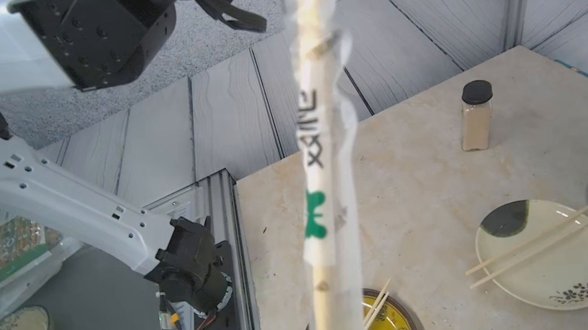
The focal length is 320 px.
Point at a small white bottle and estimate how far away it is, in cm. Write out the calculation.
Location: (479, 90)
Edges: (477, 80), (477, 149)
Apparent size = 149 - 80 = 69 px
Actual size ≈ 10.7 cm
Depth = focal length · actual size / apparent size = 320 · 10.7 / 69 = 49.6 cm
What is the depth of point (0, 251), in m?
0.611
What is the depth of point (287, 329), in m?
0.448
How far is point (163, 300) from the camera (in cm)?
52.8
